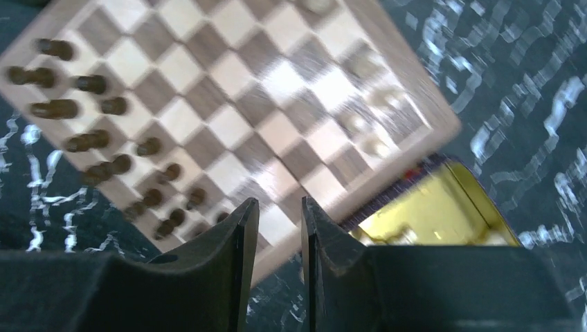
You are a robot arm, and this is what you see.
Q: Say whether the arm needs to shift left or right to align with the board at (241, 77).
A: left
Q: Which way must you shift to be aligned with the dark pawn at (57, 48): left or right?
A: left
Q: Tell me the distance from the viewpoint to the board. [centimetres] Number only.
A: 24.8
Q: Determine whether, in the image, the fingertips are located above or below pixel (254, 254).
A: above
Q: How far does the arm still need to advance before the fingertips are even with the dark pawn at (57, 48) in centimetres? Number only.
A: 13.3
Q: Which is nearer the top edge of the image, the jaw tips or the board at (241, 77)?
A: the board at (241, 77)
